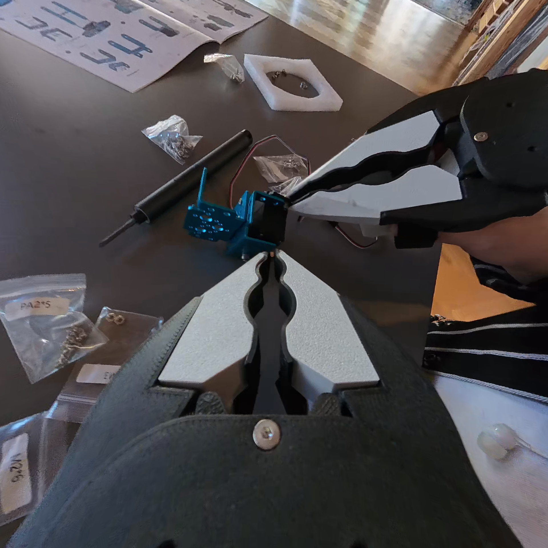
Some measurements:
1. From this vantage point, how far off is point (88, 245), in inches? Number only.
6.7
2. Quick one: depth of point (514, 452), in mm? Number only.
128
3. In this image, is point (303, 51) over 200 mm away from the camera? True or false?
true
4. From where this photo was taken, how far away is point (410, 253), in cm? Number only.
24.7
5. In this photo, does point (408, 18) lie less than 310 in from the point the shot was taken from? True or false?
true
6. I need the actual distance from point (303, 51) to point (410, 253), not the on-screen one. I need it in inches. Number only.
17.6
